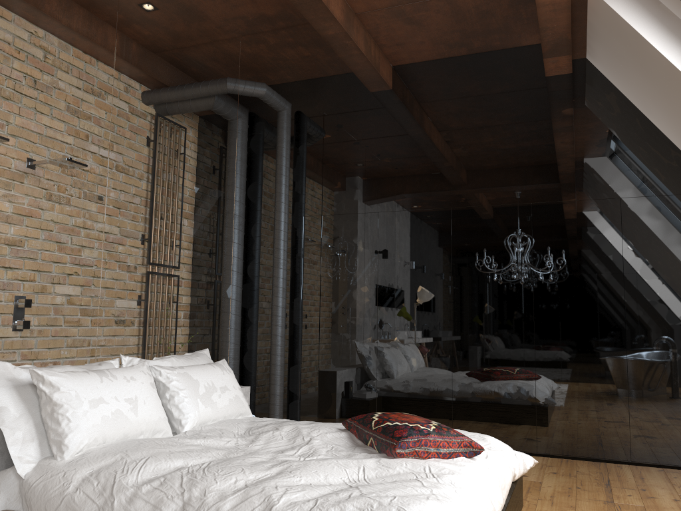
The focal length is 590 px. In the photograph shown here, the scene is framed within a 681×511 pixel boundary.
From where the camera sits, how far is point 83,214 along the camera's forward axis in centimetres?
337

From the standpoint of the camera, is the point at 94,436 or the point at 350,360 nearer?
the point at 94,436

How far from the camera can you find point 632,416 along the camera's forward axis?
439cm

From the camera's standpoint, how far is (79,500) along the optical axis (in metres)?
2.22

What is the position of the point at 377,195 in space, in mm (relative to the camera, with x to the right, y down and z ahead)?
(335, -547, 5357)

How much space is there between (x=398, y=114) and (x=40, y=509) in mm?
4194

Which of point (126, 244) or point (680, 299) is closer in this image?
point (126, 244)

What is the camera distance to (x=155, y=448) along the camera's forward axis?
259 cm

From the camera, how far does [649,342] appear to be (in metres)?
4.41

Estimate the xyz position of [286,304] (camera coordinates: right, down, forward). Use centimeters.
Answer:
(-51, 46, 557)

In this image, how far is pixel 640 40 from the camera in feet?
12.2

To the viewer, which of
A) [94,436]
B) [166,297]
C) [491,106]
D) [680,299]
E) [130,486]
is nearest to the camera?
[130,486]

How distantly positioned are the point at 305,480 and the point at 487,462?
0.94 meters

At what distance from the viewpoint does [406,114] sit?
5.34m

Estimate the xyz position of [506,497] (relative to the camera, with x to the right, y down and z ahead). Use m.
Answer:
(0.74, 1.08, 2.63)

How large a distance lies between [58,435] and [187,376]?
0.94 m

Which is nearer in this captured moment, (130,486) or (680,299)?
(130,486)

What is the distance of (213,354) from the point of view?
4514 millimetres

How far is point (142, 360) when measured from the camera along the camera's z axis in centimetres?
342

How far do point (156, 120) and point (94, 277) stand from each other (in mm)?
1193

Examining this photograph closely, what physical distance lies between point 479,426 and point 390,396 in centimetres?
79

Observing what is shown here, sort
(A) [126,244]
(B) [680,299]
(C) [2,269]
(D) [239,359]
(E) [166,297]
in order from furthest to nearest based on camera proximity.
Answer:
1. (D) [239,359]
2. (B) [680,299]
3. (E) [166,297]
4. (A) [126,244]
5. (C) [2,269]

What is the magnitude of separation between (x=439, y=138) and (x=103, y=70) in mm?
2831
